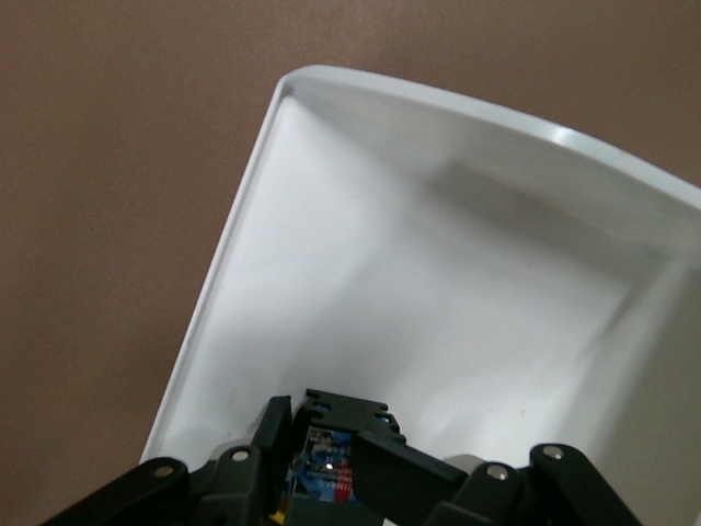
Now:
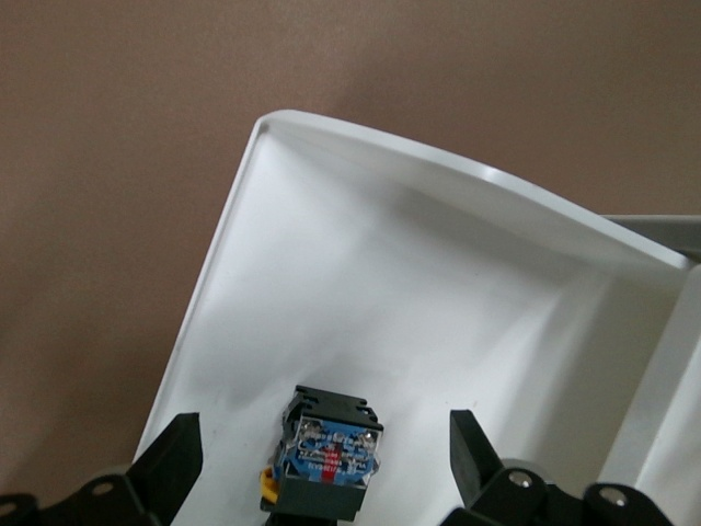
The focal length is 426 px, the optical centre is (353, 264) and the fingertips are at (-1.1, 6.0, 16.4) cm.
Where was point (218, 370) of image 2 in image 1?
[232, 367]
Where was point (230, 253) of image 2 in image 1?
[247, 234]
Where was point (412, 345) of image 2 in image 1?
[452, 345]
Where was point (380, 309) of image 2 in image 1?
[415, 304]
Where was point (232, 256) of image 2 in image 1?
[250, 238]
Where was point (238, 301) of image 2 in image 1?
[255, 290]
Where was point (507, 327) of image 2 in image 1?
[562, 327]
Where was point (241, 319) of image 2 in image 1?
[259, 309]
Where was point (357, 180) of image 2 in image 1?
[394, 152]
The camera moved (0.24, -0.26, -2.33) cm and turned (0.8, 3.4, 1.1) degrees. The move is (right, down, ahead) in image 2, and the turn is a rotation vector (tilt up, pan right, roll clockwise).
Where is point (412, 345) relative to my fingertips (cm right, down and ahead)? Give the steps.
Match in image 1: (452, 345)
Lens distortion: small
Corrected for the turn = (452, 345) rotated by (-0.8, -3.4, -1.1) degrees = (427, 349)
Parallax in x = 427 - 412 = 15 px
Pixels from centre = 427 - 353 = 74 px
Depth = (focal length × move right - pixels from centre × move ahead) / parallax = (426 × 0.24 - 74 × (-2.33)) / 15 = (102.24 - (-172.42)) / 15 = 274.66 / 15 = 18.3 cm
Right of the camera = (x - centre x) × depth / focal length = (412 - 353) × 18.3 / 426 = 2.5 cm
Down from the camera = (y - centre y) × depth / focal length = (345 - 264) × 18.3 / 426 = 3.5 cm
From the fingertips = (right, down, depth) - fingertips = (2.5, 3.5, 18.3) - (-1.1, 6.0, 16.4) = (3.6, -2.5, 1.9) cm
Would the fingertips close on that exact spot? no
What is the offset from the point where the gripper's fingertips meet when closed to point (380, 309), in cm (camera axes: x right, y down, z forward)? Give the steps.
Match in image 1: (415, 304)
Lens distortion: small
Corrected for the turn = (415, 304) rotated by (-0.8, -3.4, -1.1) degrees = (390, 309)
Parallax in x = 390 - 380 = 10 px
Pixels from centre = 390 - 353 = 37 px
Depth = (focal length × move right - pixels from centre × move ahead) / parallax = (426 × 0.24 - 37 × (-2.33)) / 10 = (102.24 - (-86.21)) / 10 = 188.45 / 10 = 18.8 cm
Right of the camera = (x - centre x) × depth / focal length = (380 - 353) × 18.8 / 426 = 1.2 cm
Down from the camera = (y - centre y) × depth / focal length = (309 - 264) × 18.8 / 426 = 2.0 cm
From the fingertips = (right, down, depth) - fingertips = (1.2, 2.0, 18.8) - (-1.1, 6.0, 16.4) = (2.3, -4.0, 2.4) cm
Would the fingertips close on that exact spot? no
